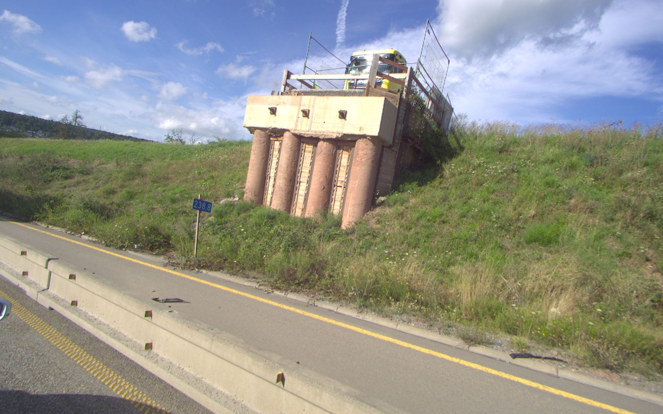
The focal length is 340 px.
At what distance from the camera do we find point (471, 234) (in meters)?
9.38

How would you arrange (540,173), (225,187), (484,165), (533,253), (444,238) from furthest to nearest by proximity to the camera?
1. (225,187)
2. (484,165)
3. (540,173)
4. (444,238)
5. (533,253)

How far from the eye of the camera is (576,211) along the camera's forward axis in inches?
372

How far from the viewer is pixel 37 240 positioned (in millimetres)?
8112

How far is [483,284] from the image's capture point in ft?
22.6

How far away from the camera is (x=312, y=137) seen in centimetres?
1241

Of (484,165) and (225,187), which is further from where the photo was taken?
(225,187)

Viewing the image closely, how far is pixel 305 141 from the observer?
1287 cm

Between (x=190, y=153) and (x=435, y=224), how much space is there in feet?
59.7

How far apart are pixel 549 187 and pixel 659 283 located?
16.2 feet

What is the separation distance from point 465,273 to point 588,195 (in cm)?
547

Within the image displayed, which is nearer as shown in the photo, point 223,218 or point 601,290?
point 601,290

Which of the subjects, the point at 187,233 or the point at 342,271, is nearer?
the point at 342,271

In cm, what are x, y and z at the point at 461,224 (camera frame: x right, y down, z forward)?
(378, 49, 994)

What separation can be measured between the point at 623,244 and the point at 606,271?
1.70m

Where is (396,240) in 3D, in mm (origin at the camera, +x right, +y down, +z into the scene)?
(1878, 924, 9842)

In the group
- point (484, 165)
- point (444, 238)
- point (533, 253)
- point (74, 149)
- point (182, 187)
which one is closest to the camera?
point (533, 253)

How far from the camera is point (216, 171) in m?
17.5

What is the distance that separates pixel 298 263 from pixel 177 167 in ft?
47.7

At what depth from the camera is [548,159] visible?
40.2 ft

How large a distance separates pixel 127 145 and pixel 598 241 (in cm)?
3797

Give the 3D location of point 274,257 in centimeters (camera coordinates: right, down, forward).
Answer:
(-124, 107, 741)

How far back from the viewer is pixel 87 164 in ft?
88.3
